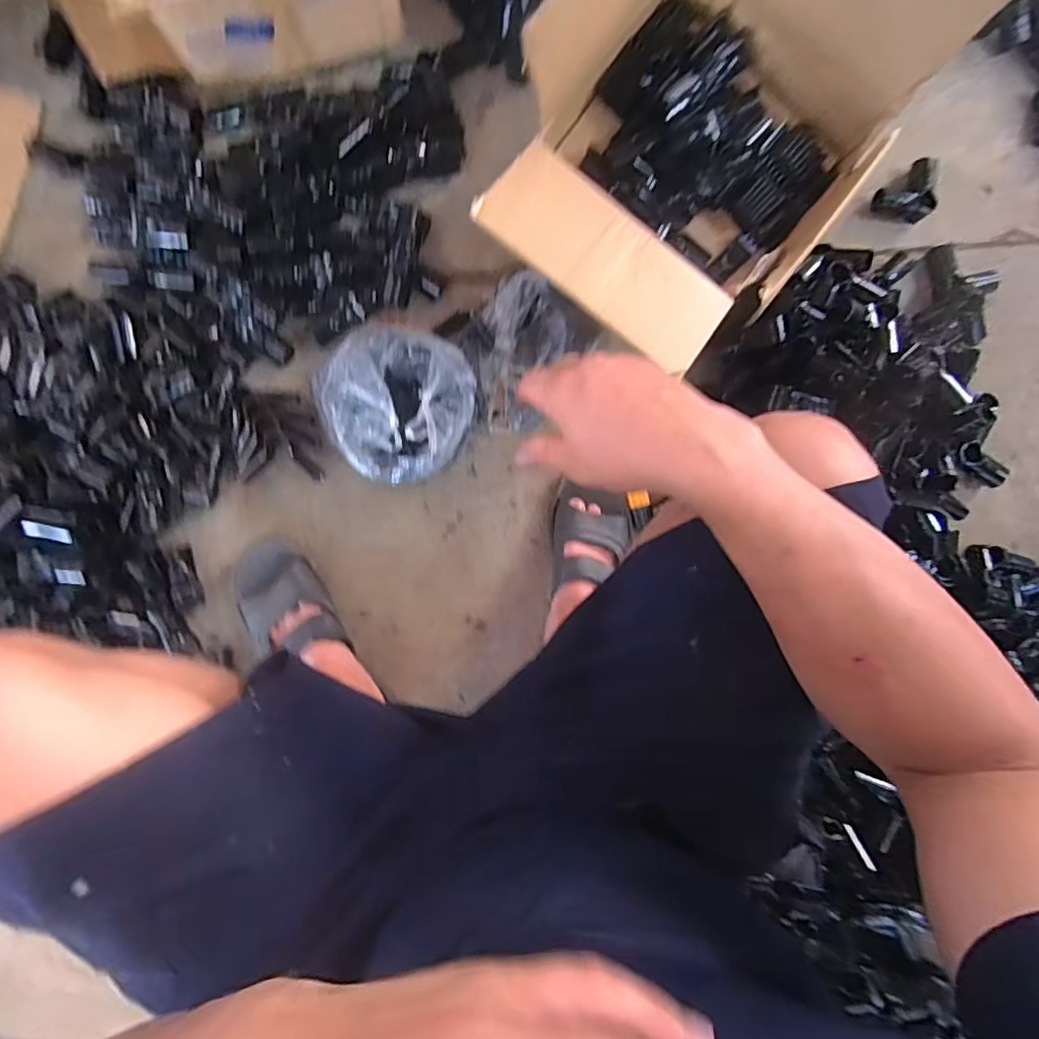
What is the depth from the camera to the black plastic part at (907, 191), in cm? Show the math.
Edge pixels: (869, 213), (936, 162)
True size across the line of sight ≈ 12.2 cm
Size in the image = √((936 − 869)² + (213 − 162)²) = 84 px
Focal length ≈ 580 px
Distance = focal length × true size ÷ size in the image = 580 × 12.2 ÷ 84 = 84.2 cm
